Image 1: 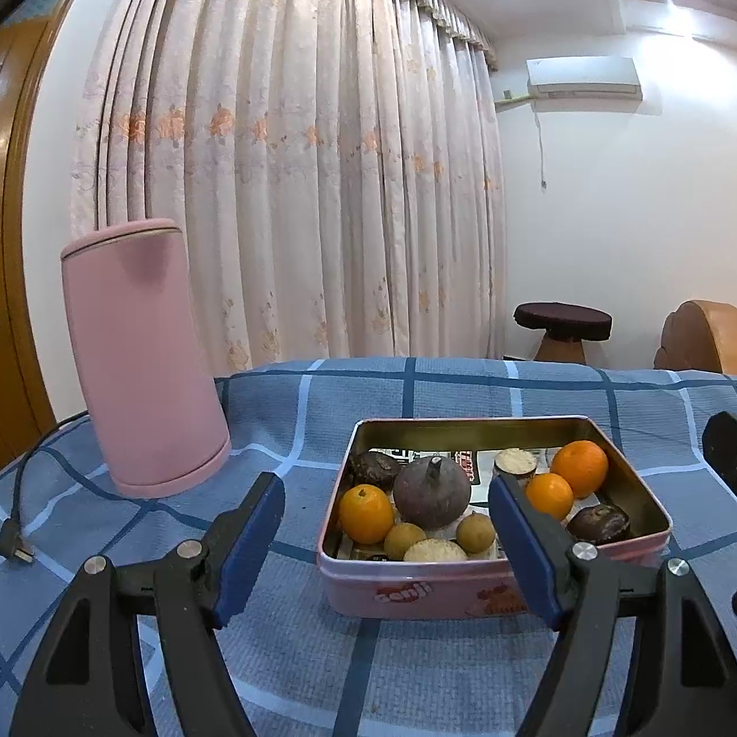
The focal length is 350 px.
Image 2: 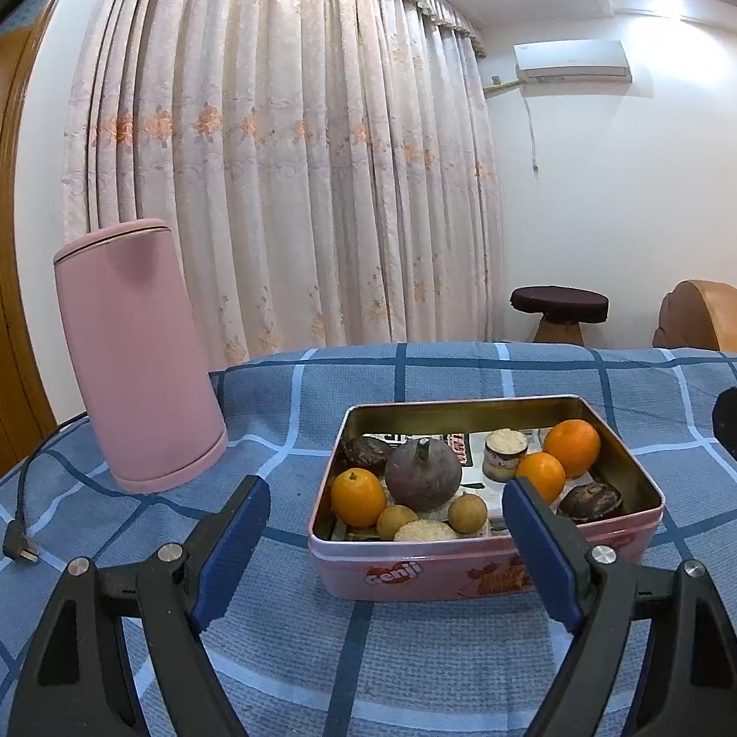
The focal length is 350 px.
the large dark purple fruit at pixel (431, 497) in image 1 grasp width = 0.050 meters
